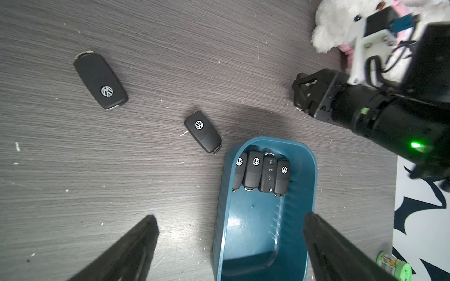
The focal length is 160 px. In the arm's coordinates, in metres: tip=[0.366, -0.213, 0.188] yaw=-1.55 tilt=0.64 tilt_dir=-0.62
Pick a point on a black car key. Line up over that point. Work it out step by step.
Black car key: at (99, 78)
Going straight down, the gripper lands at: (184, 173)
Gap right in the picture ≈ -0.108 m
Gap up in the picture ≈ 0.122 m
Picture right, in the arm's axes = (cos(yaw), sin(yaw)) = (cos(-1.55), sin(-1.55)) = (0.021, -1.000)
Picture up, in the arm's axes = (-sin(yaw), cos(yaw)) = (1.000, 0.021)
Move = gap right × picture right + gap up × picture up = -0.108 × (0.021, -1.000) + 0.122 × (1.000, 0.021) = (0.120, 0.111) m
New position = tip + move = (0.366, -0.213) + (0.120, 0.111) = (0.486, -0.102) m
Length of the move = √(0.120² + 0.111²) = 0.163 m
Already lined up (within 0.02 m)? 0.163 ≥ 0.02, so no
